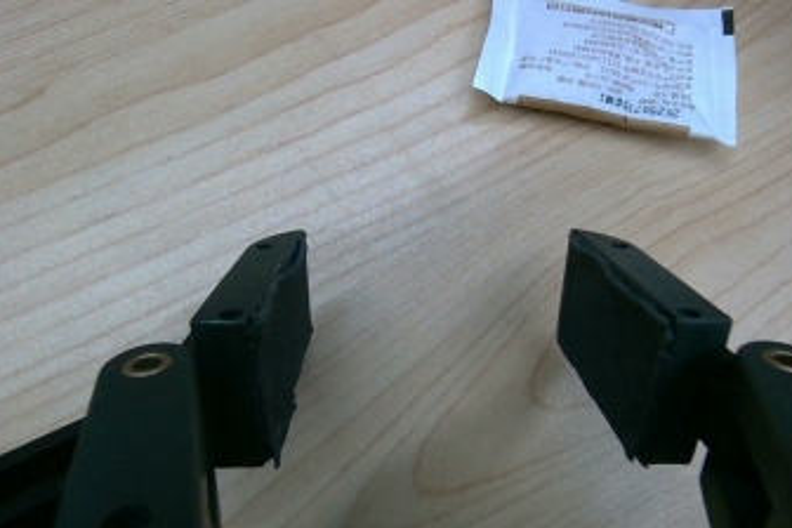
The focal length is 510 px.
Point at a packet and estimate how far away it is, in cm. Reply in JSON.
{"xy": [621, 64], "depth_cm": 13.2}
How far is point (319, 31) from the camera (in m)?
0.138
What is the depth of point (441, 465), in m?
0.099
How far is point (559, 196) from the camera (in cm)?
12.3
